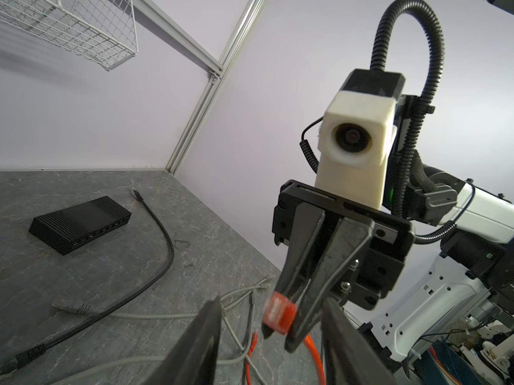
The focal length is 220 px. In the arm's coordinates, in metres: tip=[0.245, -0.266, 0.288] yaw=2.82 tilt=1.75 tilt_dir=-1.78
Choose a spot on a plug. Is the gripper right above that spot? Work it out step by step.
Plug: pixel (279, 311)
Spot straight below the gripper: below the image
Offset right in the image ≈ 0.009 m
Offset up in the image ≈ 0.009 m
Image right, in the arm's axes = (cos(yaw), sin(yaw)) = (cos(2.82), sin(2.82)) = (-0.949, 0.316)
Image up, in the arm's axes = (-sin(yaw), cos(yaw)) = (-0.316, -0.949)
Move = offset right × image right + offset up × image up = 0.009 × (-0.949, 0.316) + 0.009 × (-0.316, -0.949) = (-0.011, -0.006) m
Target = tip + move = (0.245, -0.266) + (-0.011, -0.006) = (0.234, -0.272) m
Distance to move = √((-0.011)² + (-0.006)²) = 0.013 m
Lined up (within 0.02 m)? 0.013 < 0.02, so yes
